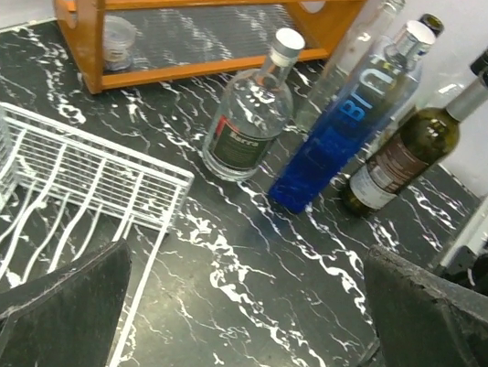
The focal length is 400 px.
Operator: Would you mind estimating how wide the wine bottle at column 378, row 89 is, in millimeters? Roughly is fine.
Robot: about 59mm
